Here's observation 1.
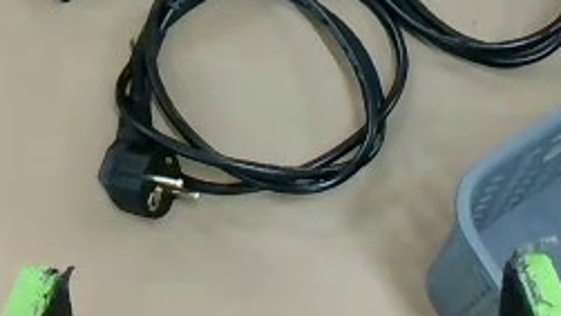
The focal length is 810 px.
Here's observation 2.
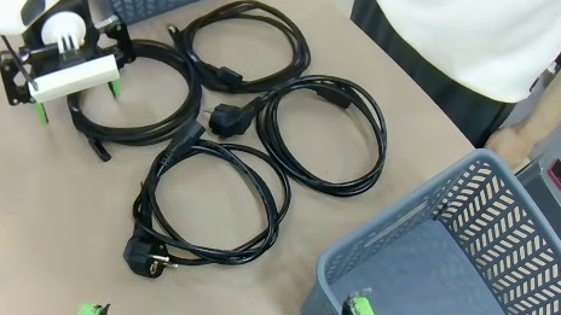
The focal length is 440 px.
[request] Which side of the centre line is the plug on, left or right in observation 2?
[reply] left
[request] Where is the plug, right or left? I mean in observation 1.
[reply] left
